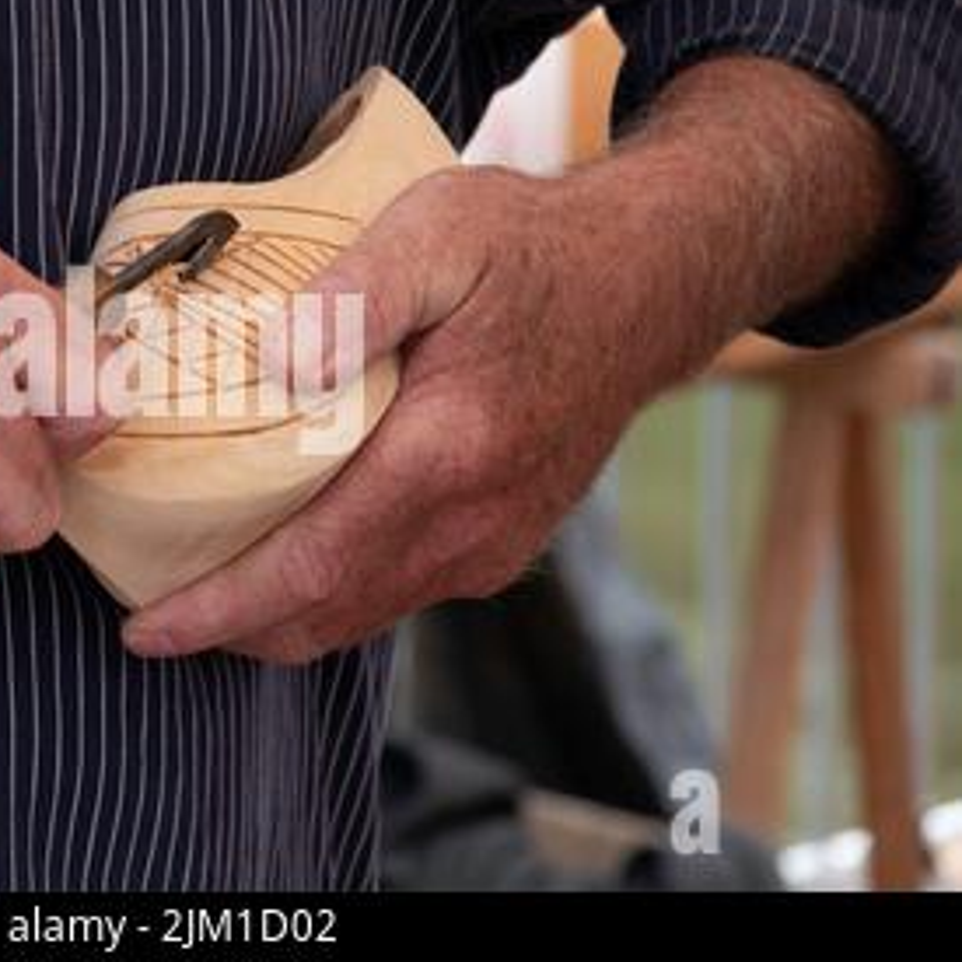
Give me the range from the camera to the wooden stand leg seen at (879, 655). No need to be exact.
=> Approximately 284 cm.
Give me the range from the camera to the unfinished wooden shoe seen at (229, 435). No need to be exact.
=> Approximately 134 cm.
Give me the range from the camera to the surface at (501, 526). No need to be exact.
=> Approximately 146 cm.
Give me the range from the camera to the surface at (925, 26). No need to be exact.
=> Approximately 157 cm.
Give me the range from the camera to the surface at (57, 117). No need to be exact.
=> Approximately 141 cm.
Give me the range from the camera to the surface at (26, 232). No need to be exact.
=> Approximately 140 cm.
